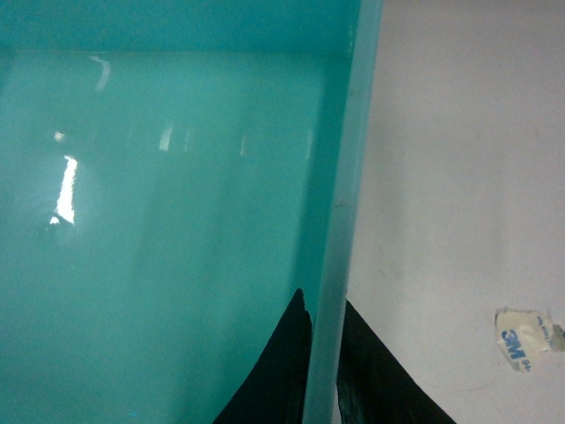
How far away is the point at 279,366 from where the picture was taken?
7.0 cm

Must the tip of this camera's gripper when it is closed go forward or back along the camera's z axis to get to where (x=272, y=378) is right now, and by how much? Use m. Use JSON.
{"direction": "back", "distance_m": 0.034}

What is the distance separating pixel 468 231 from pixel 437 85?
3.71 inches

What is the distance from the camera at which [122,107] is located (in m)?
0.187

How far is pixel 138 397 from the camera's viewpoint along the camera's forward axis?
0.151 meters

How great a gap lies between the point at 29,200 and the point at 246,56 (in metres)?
0.135

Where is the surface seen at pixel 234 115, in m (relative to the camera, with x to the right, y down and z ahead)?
(-0.027, -0.051, 0.175)

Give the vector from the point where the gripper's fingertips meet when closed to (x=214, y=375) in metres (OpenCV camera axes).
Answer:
(-0.041, 0.044, 0.047)

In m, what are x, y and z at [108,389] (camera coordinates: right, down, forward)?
(-0.079, 0.076, 0.153)

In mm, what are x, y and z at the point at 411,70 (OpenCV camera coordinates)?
(78, -93, 223)

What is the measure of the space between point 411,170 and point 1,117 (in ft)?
0.773

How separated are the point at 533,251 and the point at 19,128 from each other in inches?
11.21

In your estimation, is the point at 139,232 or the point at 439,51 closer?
the point at 139,232

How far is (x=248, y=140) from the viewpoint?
0.171 m

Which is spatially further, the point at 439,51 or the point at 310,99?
the point at 439,51

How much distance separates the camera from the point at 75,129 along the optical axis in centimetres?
18.8

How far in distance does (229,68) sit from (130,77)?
0.056 metres

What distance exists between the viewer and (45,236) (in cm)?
17.6

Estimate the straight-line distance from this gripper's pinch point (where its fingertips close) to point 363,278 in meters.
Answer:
0.091

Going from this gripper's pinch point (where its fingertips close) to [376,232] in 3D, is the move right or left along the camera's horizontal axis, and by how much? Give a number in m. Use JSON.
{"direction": "right", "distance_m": 0.039}

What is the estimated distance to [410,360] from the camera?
0.172 m

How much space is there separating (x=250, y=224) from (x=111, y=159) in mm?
83

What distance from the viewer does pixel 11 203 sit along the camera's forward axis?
0.603ft

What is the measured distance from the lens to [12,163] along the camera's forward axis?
190 millimetres
